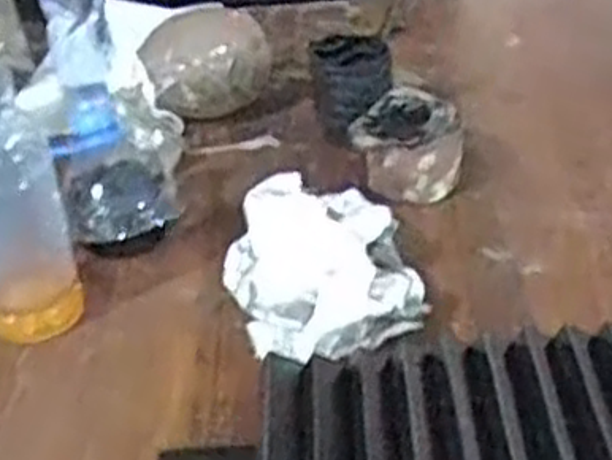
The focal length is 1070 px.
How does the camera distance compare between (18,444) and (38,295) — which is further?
(38,295)

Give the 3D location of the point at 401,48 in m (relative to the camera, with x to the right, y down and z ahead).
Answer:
(0.090, -0.170, 1.005)

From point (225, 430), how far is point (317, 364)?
7.2cm

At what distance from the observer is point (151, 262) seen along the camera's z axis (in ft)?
2.488

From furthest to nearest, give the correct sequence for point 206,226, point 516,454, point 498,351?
point 206,226
point 498,351
point 516,454

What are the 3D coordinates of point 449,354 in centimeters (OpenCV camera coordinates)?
(7.7, 6.7, 57.0)

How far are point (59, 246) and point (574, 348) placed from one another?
327mm

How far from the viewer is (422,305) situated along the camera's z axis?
2.195 feet

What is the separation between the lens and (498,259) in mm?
717

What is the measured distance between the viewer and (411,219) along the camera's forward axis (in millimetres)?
755

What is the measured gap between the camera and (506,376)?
21.60 inches

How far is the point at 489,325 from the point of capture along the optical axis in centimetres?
67.5

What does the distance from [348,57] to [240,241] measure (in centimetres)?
20.3

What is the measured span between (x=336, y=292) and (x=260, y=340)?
67 millimetres

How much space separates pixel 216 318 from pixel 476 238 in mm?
188

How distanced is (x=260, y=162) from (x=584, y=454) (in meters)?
0.427

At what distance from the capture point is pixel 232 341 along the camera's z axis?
0.673 metres

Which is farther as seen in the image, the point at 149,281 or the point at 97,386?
the point at 149,281

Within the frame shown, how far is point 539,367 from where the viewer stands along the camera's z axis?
55.2 centimetres

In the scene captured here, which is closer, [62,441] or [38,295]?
[62,441]

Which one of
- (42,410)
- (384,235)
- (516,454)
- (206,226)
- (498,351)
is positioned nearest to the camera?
(516,454)

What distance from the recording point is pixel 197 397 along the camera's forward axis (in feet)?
2.086

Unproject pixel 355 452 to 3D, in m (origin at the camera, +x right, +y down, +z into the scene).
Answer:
(0.024, 0.109, 0.520)
